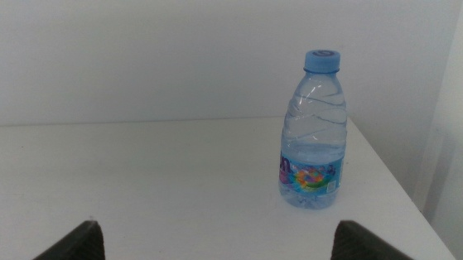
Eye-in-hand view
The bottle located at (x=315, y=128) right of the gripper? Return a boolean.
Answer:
true
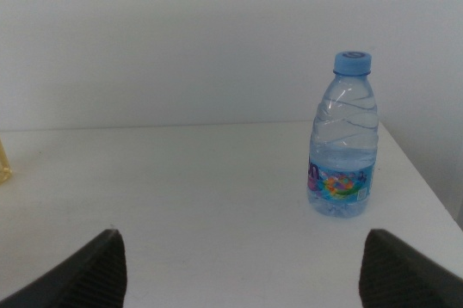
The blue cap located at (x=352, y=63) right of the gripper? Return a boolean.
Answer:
true
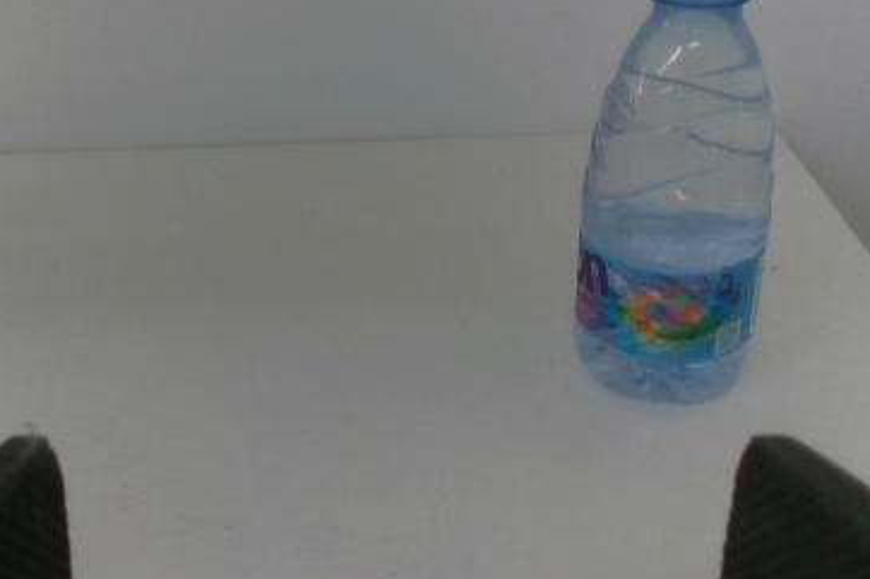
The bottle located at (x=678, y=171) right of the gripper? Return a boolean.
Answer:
true
